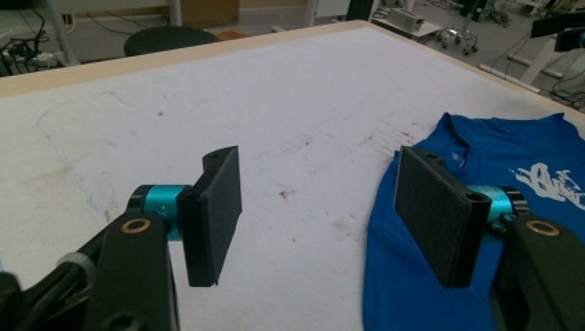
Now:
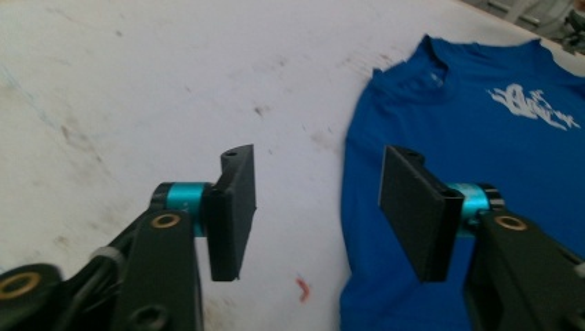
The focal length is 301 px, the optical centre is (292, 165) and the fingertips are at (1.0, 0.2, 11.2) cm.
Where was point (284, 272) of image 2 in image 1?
out of view
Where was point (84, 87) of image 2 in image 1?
[127, 169]
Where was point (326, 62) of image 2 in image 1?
[349, 141]
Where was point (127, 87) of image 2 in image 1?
[164, 169]
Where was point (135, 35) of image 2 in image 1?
[174, 115]
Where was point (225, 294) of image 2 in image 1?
out of view
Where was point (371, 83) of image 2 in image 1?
[393, 164]
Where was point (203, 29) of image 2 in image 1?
[235, 108]
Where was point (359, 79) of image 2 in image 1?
[381, 159]
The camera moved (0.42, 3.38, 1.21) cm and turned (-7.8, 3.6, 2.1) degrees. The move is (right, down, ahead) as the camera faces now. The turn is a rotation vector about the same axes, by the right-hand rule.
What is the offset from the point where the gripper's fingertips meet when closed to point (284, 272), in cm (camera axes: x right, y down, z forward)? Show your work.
In image 1: out of view, so can't triangulate
Depth: about 15.8 cm
Right of the camera = (x - centre x) * depth / focal length = (284 - 292) * 15.8 / 301 = -0.4 cm
Down from the camera = (y - centre y) * depth / focal length = (272 - 165) * 15.8 / 301 = 5.6 cm
From the fingertips = (right, down, depth) - fingertips = (-0.4, 5.6, 15.8) - (1.0, 0.2, 11.2) = (-1.4, 5.4, 4.6) cm
Between the fingers? no
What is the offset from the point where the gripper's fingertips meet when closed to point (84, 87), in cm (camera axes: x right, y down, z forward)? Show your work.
In image 1: (127, 169)
Lens distortion: small
Without the rotation = (127, 169) rotated by (7.8, -3.6, -2.1) degrees = (100, 134)
Parallax in y = 134 - 87 = 47 px
Pixels from centre = 134 - 165 = -31 px
Depth = (focal length * move down - pixels from centre * move ahead) / parallax = (301 * 3.38 - (-31) * 1.21) / 47 = (1017.38 - (-37.51)) / 47 = 1054.89 / 47 = 22.4 cm
Right of the camera: about -15.7 cm
Down from the camera: about -5.8 cm
From the fingertips = (right, down, depth) - fingertips = (-15.7, -5.8, 22.4) - (1.0, 0.2, 11.2) = (-16.7, -6.0, 11.2) cm
Between the fingers? no
